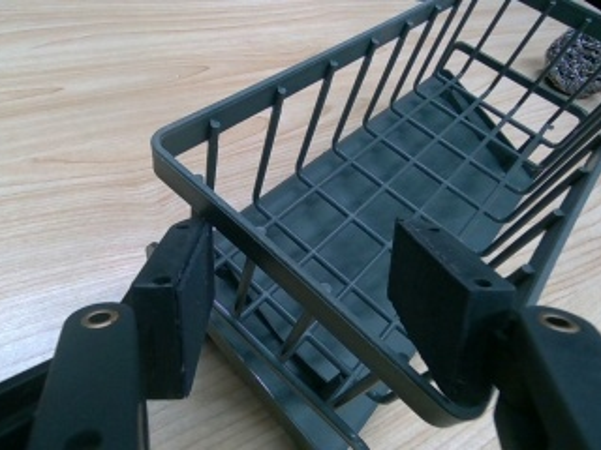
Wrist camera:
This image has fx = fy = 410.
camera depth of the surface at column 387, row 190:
21.8 cm.
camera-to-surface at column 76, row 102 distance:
23.6 cm.
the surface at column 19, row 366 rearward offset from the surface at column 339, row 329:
6.7 cm.
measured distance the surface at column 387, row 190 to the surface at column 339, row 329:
14.6 cm.
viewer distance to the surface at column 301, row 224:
20.4 cm.
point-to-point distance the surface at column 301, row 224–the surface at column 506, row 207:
12.9 cm.
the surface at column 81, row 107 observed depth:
23.4 cm.
